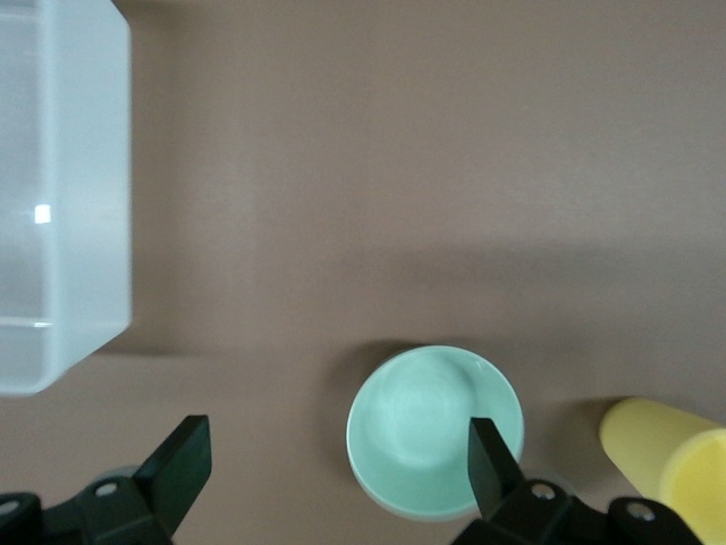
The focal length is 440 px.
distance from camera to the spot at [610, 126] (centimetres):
32.5
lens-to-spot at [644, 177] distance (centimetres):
33.0
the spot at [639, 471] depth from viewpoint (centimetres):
29.3
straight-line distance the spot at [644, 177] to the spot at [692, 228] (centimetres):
5.6
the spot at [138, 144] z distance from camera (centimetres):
30.8
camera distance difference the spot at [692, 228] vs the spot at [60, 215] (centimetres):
11.1
